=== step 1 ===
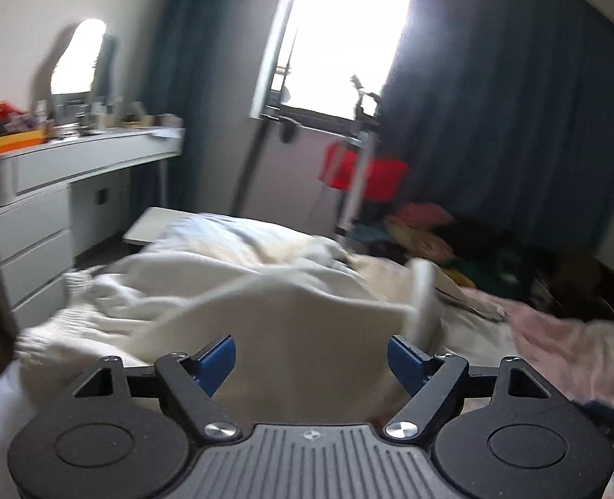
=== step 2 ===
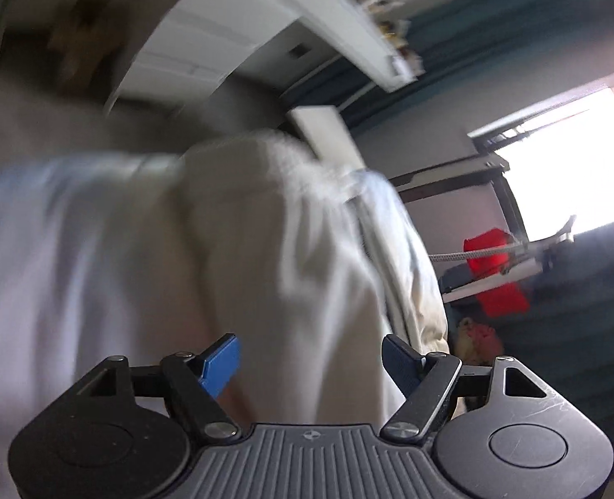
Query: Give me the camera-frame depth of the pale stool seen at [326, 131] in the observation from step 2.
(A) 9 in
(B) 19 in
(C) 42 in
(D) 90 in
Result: C
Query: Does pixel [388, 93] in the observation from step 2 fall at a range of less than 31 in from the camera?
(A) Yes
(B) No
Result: B
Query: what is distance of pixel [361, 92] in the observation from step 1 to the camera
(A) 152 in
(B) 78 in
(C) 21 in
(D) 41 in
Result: D
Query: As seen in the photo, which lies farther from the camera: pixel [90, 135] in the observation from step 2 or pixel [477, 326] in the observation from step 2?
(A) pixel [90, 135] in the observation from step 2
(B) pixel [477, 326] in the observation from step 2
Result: B
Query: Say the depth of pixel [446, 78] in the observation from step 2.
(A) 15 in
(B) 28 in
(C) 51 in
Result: C
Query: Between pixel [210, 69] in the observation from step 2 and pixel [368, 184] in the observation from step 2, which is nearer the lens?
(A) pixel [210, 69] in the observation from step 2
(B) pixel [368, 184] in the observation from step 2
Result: B
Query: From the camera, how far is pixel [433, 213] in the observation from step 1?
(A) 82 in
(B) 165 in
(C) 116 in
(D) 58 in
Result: D
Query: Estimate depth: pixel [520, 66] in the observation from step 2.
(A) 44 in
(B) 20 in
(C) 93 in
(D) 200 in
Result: A
